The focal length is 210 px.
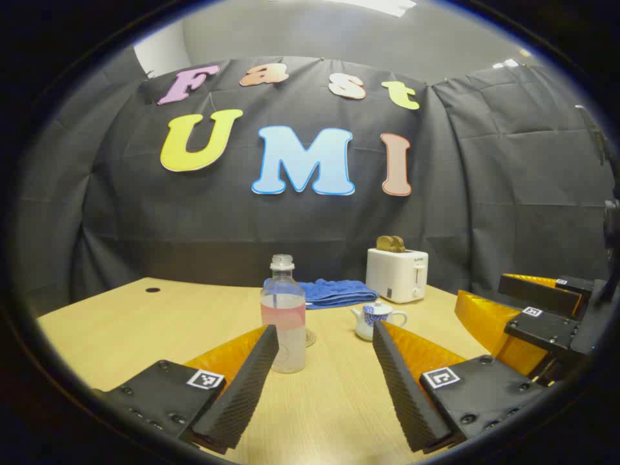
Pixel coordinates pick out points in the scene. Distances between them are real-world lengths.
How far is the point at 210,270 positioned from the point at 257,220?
27.3 centimetres

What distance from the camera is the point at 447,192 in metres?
0.74

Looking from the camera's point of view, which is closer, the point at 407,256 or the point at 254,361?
the point at 254,361

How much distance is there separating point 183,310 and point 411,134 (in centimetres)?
112.1

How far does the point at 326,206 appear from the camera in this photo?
697 millimetres

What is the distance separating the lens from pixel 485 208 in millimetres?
664

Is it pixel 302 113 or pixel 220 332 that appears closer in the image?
pixel 220 332

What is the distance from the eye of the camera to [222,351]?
3.57 inches

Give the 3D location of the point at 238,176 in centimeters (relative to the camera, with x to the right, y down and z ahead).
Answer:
(-25.6, -22.7, 68.5)

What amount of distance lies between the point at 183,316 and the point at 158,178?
25.45 inches

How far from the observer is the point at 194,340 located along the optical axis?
313 millimetres

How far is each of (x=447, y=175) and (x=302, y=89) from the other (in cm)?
78.4

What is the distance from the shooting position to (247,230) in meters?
0.68

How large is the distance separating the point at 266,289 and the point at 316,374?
0.17 m

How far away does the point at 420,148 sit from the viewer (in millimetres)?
748

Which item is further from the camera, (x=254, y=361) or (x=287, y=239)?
(x=287, y=239)

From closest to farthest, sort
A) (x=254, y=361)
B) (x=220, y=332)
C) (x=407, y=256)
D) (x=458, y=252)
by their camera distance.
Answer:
1. (x=254, y=361)
2. (x=220, y=332)
3. (x=407, y=256)
4. (x=458, y=252)

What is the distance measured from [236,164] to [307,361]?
0.71m

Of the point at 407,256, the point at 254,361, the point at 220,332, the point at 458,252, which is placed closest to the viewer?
the point at 254,361

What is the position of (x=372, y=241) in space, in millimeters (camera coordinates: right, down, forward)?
(222, 37, 705)

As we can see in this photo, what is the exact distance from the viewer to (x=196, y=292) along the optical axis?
59.8 centimetres

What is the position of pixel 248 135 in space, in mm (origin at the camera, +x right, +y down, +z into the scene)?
(-241, -421, 691)

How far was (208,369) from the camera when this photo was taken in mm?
71
